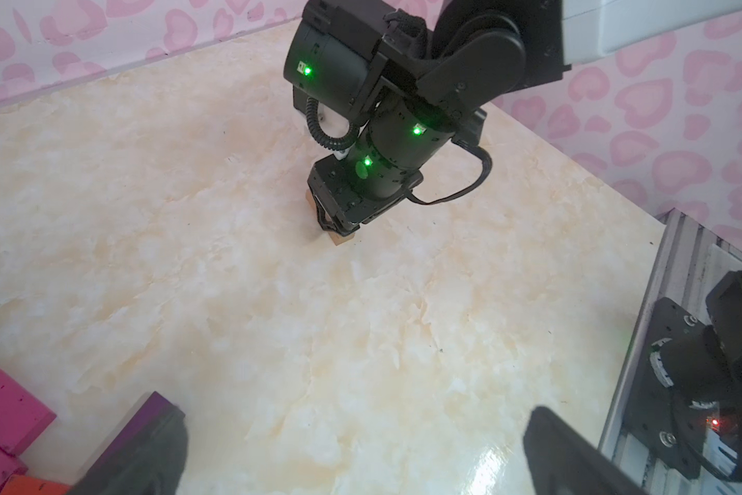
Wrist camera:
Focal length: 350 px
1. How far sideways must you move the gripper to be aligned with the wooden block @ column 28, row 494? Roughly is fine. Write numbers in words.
left two hundred thirteen millimetres
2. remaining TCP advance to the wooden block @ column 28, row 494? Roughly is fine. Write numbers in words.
sixty-six millimetres
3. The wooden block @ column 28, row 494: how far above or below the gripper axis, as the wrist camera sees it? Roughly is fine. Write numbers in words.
down one hundred sixty-two millimetres
